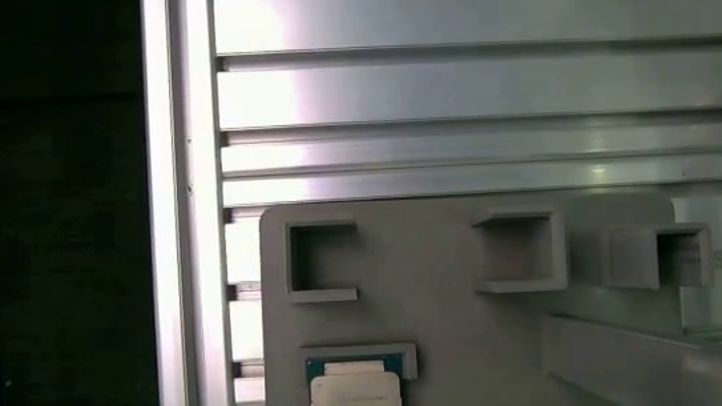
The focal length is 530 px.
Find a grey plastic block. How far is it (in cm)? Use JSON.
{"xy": [650, 256], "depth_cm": 23.6}
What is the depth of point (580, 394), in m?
0.27
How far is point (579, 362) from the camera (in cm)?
23.4
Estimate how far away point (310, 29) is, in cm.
27.9
